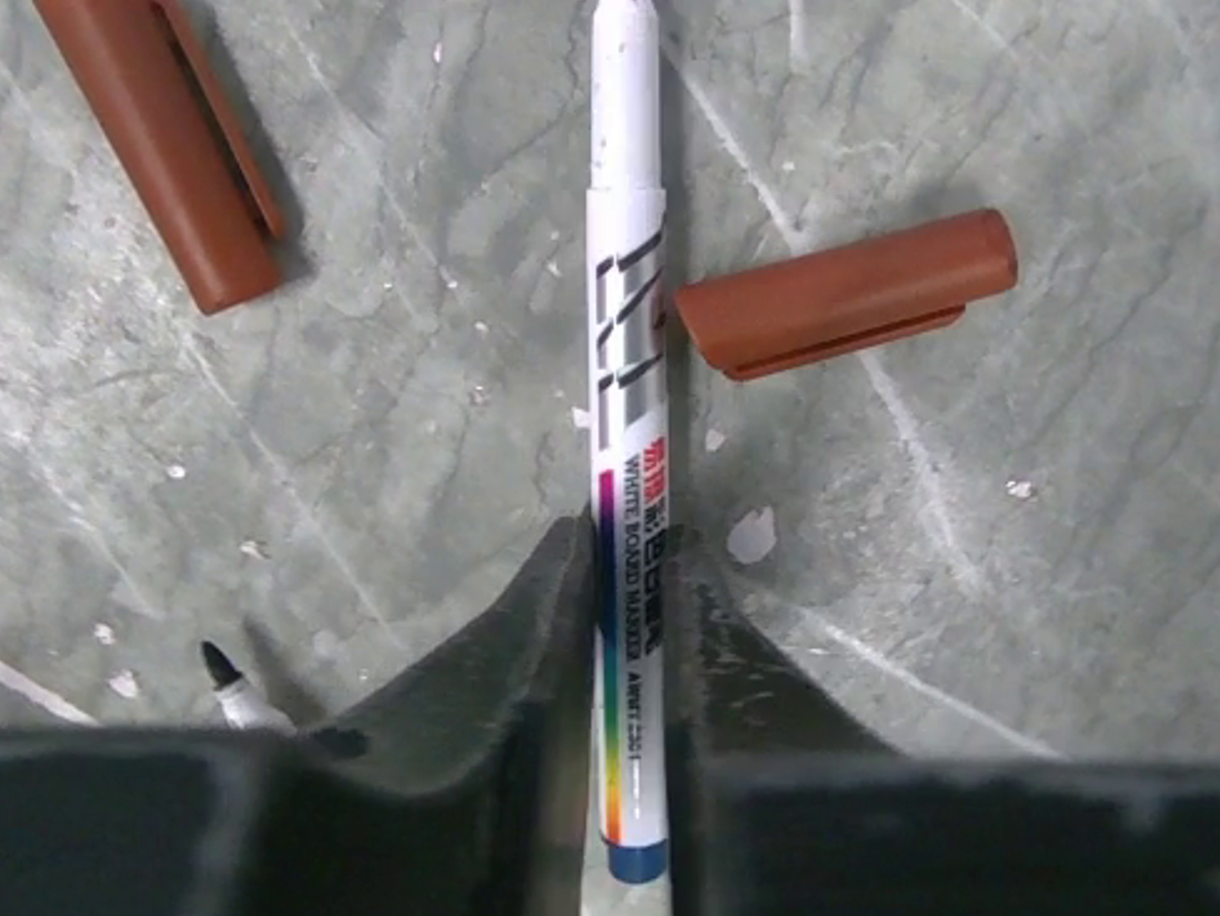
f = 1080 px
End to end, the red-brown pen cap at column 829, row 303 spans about 4.1 cm.
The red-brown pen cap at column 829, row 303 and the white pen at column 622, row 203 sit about 2.8 cm from each other.
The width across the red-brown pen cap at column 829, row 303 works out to 1.3 cm.
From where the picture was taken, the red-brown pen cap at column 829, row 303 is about 13.4 cm away.
